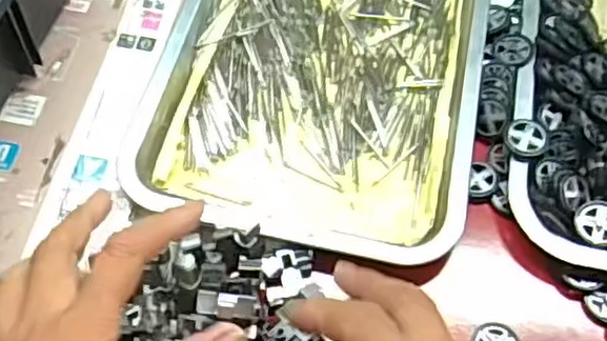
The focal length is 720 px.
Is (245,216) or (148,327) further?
(245,216)

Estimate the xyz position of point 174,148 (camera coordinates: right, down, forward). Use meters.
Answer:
(-0.083, -0.014, 0.459)

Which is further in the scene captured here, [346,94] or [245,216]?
[346,94]

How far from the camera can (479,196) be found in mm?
449

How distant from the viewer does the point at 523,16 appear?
499mm

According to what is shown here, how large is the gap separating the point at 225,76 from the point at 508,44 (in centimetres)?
19.6

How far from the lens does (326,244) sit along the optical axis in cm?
41.6

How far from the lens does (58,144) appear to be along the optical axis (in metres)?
0.470

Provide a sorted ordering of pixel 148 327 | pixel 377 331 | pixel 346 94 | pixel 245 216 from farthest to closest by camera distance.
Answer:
pixel 346 94 > pixel 245 216 > pixel 148 327 > pixel 377 331

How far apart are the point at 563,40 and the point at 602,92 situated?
0.043m

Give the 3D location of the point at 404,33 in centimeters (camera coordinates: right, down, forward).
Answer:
(7.3, -10.0, 51.4)

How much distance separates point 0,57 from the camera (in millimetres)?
465

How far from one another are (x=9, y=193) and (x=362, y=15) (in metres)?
0.271

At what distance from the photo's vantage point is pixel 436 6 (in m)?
0.526

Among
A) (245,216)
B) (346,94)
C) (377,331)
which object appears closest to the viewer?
(377,331)

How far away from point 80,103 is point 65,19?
0.079 metres

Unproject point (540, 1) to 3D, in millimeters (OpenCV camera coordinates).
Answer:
(170, -121, 505)

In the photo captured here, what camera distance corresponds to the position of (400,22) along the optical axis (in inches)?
20.42

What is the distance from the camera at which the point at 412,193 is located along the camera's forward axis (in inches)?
17.68

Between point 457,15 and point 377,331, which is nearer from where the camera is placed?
point 377,331

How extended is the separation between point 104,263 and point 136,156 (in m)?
0.127

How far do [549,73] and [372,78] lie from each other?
0.118 meters

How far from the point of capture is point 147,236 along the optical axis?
342 millimetres
